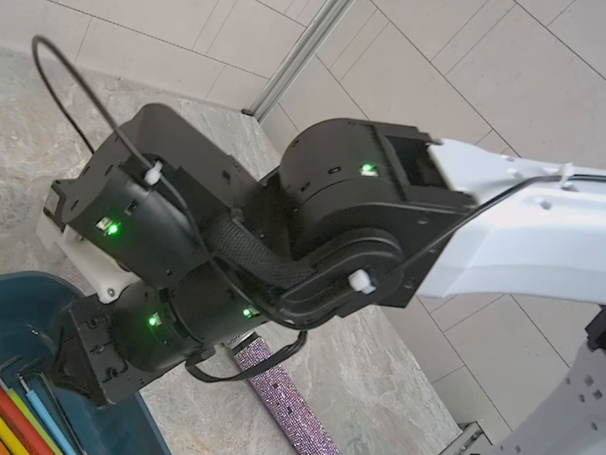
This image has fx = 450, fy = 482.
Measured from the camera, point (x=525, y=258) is 239 mm away.
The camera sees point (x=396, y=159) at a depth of 225 mm.
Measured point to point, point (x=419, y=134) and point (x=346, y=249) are 68 mm apart.
